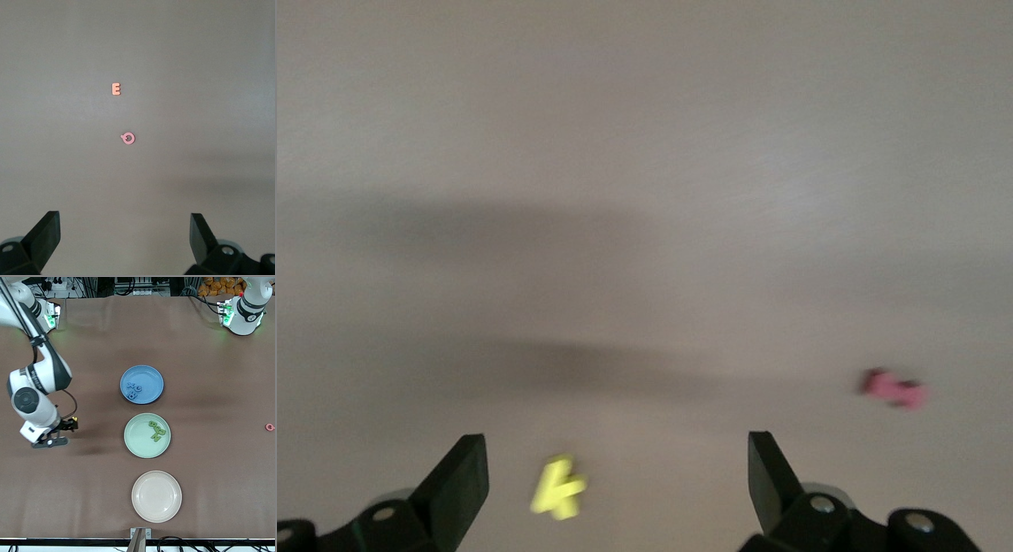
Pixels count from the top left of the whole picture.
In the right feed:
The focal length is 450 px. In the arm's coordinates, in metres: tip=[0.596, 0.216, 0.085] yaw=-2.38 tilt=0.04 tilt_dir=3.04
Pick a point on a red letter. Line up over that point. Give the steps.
Red letter: pixel (893, 388)
Going straight down, the gripper lands at: (623, 358)
Error right in the image: about 0.160 m
Error up in the image: about -0.022 m
Image right, in the arm's axes = (cos(yaw), sin(yaw)) = (cos(-2.38), sin(-2.38)) = (-0.724, -0.690)
Image up, in the arm's axes = (-sin(yaw), cos(yaw)) = (0.690, -0.724)
Move = error right * image right + error up * image up = 0.160 * (-0.724, -0.690) + (-0.022) * (0.690, -0.724) = (-0.131, -0.094) m
Goal = tip + move = (0.596, 0.216) + (-0.131, -0.094) = (0.465, 0.122) m
Length of the move = sqrt((-0.131)^2 + (-0.094)^2) = 0.161 m
Lined up already (within 0.02 m)? 0.161 >= 0.02, so no
